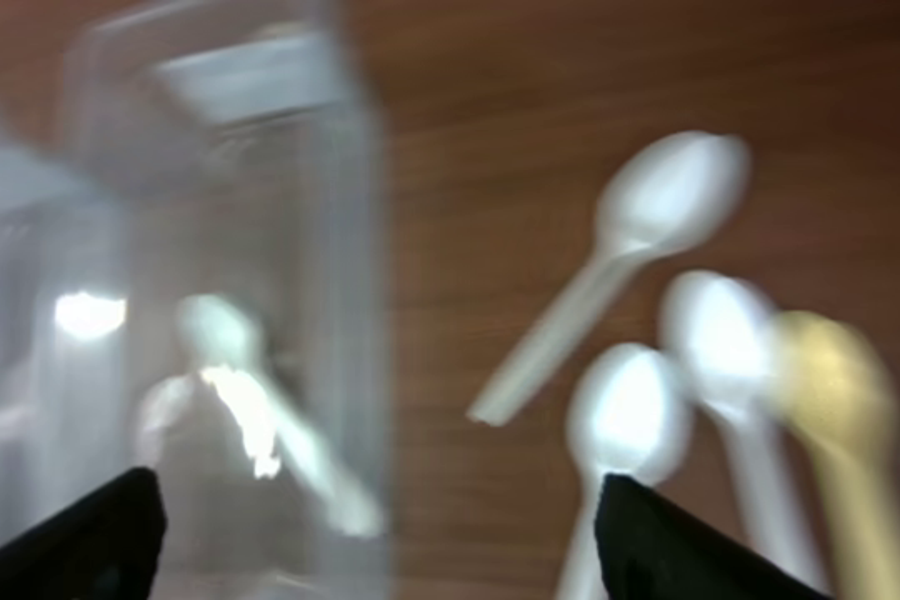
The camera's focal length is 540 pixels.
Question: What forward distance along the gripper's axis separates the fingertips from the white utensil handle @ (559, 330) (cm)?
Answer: 16.1 cm

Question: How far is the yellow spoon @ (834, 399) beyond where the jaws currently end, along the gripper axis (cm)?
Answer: 11.6 cm

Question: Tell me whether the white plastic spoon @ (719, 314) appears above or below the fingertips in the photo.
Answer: Above

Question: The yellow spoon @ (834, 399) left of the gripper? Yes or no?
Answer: No

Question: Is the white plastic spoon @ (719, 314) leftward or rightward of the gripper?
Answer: Right

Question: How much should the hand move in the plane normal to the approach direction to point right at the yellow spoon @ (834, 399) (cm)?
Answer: 19.0 cm to the right, 6.0 cm down

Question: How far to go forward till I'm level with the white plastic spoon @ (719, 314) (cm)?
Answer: 14.6 cm

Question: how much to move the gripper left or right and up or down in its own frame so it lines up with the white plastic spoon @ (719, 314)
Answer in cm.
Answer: 15.2 cm to the right, 3.6 cm down

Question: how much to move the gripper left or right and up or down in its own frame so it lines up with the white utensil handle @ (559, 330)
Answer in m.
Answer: 0.087 m to the right, 0.052 m down

